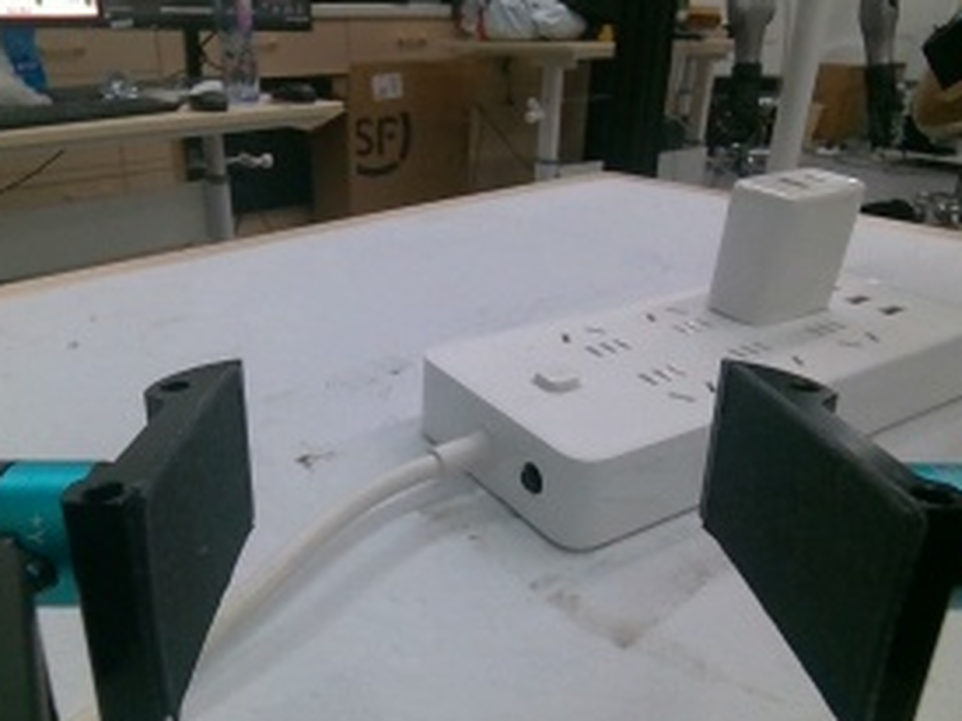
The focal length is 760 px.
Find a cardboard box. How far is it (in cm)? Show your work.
Pixel: (390, 152)
Edge pixels: (312, 143), (466, 136)
Span in the image = sqrt((466 - 312)**2 + (143 - 136)**2) = 154 px
Real span ~ 59.6 cm
Depth = focal length * real span / span in the image = 760 * 59.6 / 154 = 294.1 cm
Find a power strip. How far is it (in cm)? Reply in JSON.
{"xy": [585, 390], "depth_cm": 23.2}
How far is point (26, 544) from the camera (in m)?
0.08
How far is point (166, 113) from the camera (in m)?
1.50
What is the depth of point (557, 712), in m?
0.16
